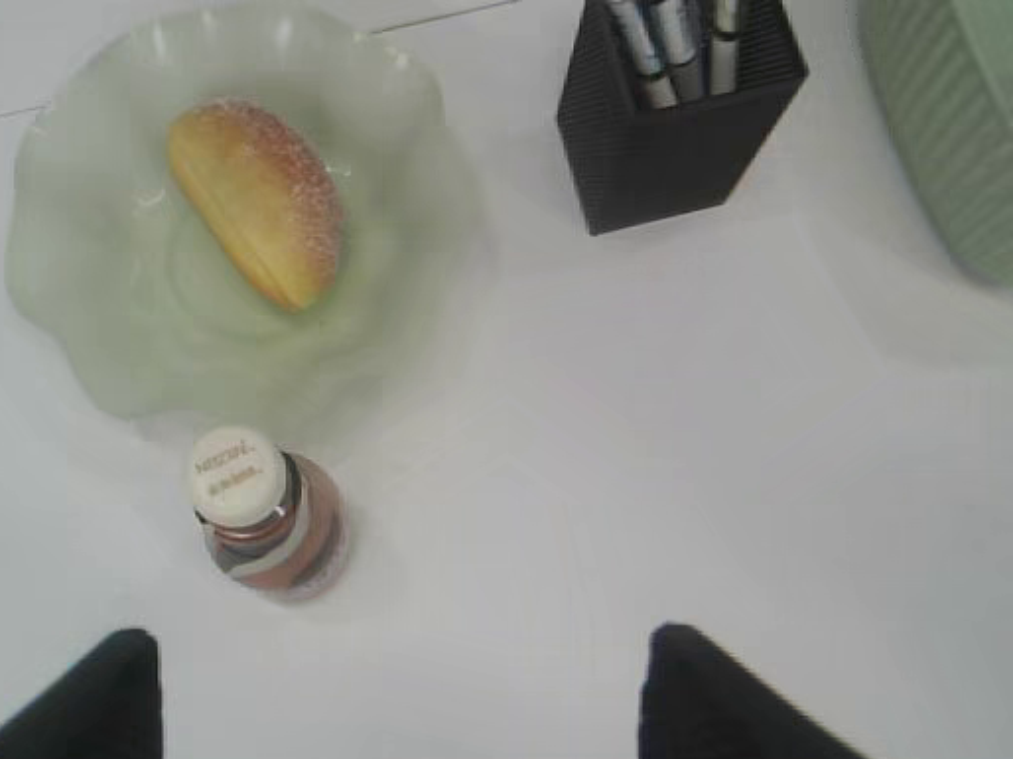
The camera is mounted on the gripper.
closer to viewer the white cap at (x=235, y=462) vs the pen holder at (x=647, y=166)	white cap
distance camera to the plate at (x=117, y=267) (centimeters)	48.7
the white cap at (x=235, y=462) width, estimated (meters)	0.031
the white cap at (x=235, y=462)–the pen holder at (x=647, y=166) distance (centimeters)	24.6
